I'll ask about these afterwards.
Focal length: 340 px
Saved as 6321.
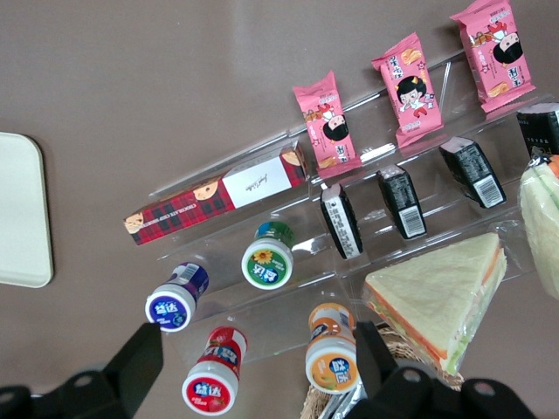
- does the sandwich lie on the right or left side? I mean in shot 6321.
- Right.
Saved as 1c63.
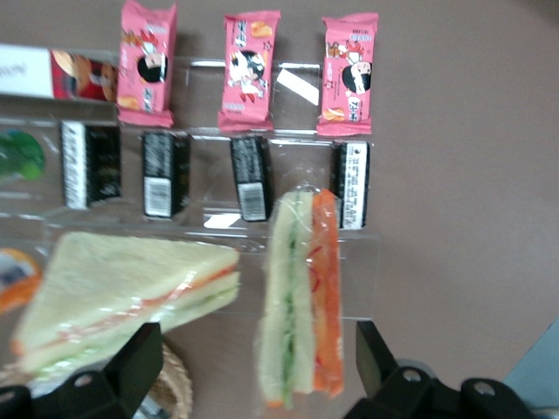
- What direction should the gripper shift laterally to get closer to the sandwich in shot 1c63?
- Left.
